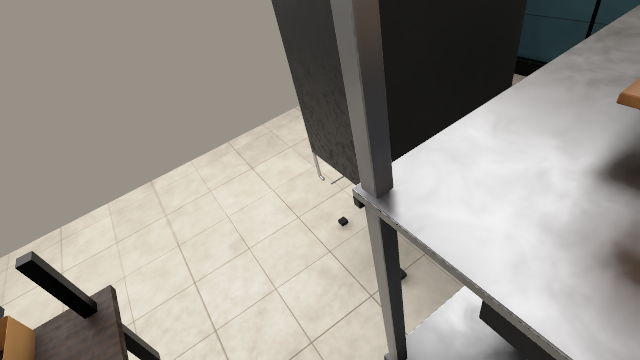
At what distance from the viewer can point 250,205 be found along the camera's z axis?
103.62 inches

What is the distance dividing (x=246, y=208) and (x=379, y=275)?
2.252 meters

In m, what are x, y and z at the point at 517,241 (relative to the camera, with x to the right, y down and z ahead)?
(0.163, 0.051, 0.280)

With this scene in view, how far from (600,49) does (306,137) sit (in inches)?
108.85

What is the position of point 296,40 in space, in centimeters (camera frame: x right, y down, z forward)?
(-9.7, -57.3, 139.7)

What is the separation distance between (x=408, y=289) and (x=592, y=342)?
5.729 feet

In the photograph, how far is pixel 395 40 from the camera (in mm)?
1011

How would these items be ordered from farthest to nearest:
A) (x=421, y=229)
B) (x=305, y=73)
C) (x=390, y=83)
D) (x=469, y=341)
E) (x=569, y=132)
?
(x=305, y=73) > (x=390, y=83) > (x=469, y=341) > (x=569, y=132) > (x=421, y=229)

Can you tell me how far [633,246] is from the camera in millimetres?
257

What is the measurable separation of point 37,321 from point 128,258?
24.51 inches

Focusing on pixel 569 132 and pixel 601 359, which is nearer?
pixel 601 359

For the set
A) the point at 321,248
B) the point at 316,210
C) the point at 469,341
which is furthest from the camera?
the point at 316,210

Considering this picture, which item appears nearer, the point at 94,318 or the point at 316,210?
the point at 94,318

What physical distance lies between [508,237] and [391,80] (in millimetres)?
876

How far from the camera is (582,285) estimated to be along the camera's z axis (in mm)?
244

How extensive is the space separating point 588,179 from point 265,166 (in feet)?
9.048

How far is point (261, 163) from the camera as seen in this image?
3.016 metres

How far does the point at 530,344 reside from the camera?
48.2 cm

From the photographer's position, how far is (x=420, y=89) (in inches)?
46.27

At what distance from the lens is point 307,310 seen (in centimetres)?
188.9

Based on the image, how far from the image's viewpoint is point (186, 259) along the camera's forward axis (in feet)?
7.711

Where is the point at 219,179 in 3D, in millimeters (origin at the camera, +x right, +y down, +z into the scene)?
(-876, -4, 2965)

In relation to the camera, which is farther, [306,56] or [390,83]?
[306,56]
